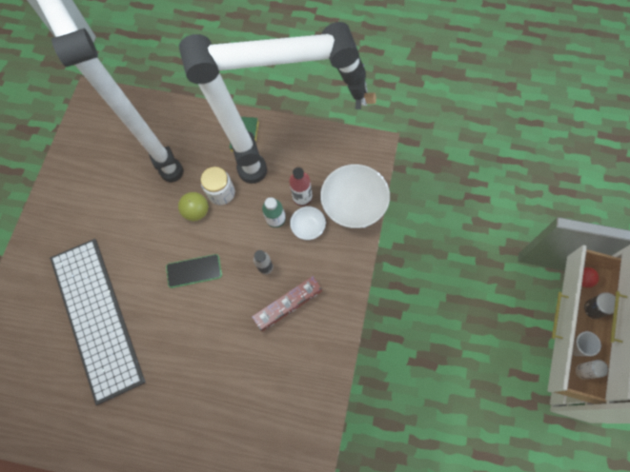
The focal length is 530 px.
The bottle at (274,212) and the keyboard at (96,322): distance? roughly 0.55 metres
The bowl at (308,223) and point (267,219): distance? roughly 0.12 metres
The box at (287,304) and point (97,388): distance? roughly 0.52 metres
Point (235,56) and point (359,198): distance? roughly 0.60 metres
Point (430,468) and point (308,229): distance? roughly 1.14 metres
